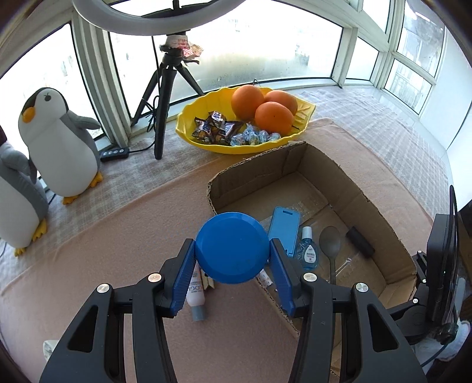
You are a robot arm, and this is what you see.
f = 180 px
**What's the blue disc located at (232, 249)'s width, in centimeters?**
5 centimeters

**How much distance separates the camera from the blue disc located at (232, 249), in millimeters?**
106 millimeters

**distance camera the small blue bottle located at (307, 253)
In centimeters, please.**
19 centimeters

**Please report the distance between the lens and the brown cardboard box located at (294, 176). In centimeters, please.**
27 centimeters

